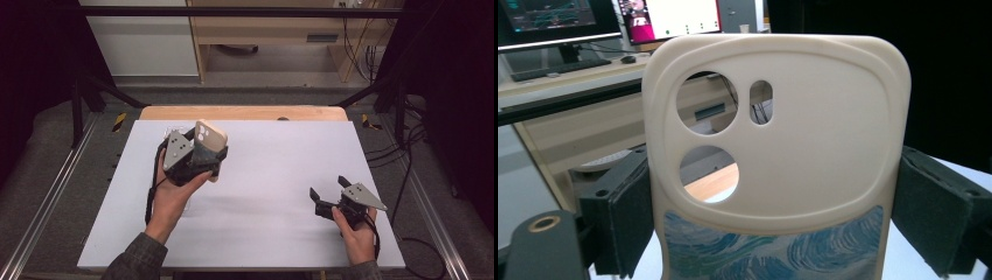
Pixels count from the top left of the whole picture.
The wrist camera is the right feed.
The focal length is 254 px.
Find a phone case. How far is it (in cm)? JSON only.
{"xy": [801, 140], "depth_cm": 7.8}
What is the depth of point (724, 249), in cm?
8.3
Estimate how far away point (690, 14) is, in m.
1.667
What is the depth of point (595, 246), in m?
0.065
